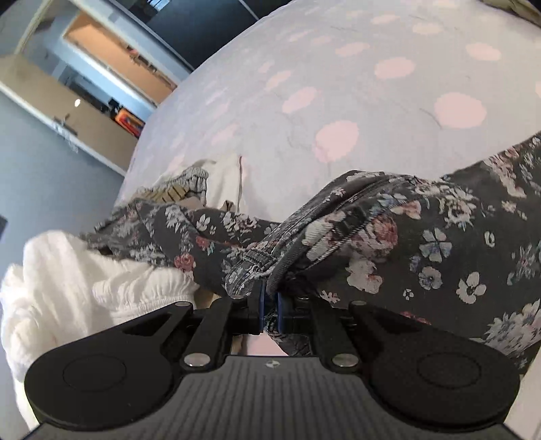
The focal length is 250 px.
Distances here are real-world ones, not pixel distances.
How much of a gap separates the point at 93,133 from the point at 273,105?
4.809 ft

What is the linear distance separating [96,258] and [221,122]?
0.438m

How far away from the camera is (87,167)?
1.211m

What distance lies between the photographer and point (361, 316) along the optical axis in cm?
8.1

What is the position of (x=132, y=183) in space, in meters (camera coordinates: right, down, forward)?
(-0.488, -0.160, 0.796)

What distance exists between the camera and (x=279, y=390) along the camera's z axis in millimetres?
49

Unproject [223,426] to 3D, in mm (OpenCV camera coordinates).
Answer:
(-9, 39, 38)

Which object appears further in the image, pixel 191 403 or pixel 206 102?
pixel 206 102

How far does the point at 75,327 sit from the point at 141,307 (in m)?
0.074

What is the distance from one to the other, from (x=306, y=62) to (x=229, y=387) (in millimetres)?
593

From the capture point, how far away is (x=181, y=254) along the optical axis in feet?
0.771

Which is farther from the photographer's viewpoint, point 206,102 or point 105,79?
point 105,79

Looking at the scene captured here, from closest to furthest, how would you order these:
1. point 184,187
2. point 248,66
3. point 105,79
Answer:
point 184,187, point 248,66, point 105,79

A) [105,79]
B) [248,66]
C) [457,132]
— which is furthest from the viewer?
[105,79]

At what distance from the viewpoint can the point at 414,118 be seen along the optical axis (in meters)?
0.253

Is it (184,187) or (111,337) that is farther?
(184,187)

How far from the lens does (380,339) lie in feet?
0.211

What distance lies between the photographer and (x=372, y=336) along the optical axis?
6.8 cm

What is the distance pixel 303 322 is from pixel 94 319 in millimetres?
206

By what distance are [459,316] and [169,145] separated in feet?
2.636

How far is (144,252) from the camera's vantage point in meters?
0.262

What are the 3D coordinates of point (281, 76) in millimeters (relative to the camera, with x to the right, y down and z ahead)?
(27, -343, 498)

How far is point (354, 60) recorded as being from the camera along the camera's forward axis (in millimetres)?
375
